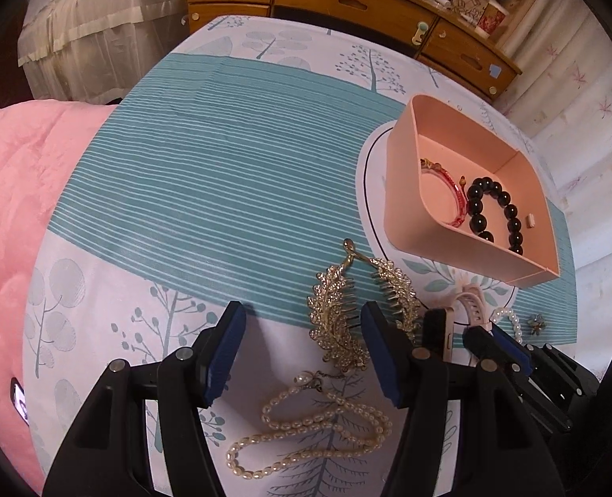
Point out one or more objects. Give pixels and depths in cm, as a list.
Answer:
- gold hair comb (334, 319): 13.3 cm

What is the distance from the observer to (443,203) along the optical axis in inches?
6.86

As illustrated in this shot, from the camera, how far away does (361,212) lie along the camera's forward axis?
0.523ft

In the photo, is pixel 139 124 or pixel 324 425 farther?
pixel 139 124

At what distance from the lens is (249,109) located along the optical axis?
0.17m

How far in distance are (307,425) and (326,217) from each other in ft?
0.42

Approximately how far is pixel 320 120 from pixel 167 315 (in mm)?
179

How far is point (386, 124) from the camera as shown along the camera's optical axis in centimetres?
19.4

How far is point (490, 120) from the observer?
262 millimetres

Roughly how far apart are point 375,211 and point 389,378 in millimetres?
115

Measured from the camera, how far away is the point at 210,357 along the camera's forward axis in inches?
2.88

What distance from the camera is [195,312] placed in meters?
0.12

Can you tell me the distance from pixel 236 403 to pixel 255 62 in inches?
11.37

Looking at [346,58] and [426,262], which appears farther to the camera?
[346,58]

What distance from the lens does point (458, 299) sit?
15.0cm

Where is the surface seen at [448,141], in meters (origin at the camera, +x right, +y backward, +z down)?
(0.140, -0.194, -0.104)

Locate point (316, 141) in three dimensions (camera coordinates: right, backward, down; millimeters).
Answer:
(8, -171, -80)

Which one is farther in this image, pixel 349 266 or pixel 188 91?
pixel 188 91
